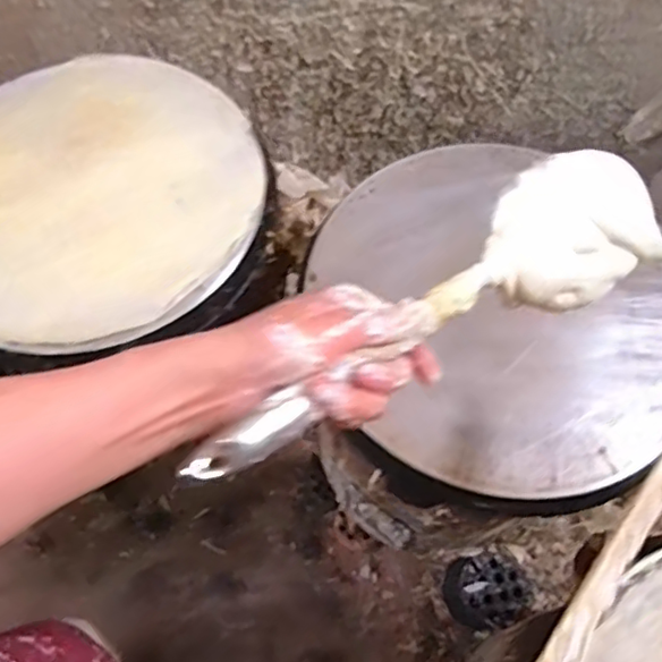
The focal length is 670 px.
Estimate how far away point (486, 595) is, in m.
0.894
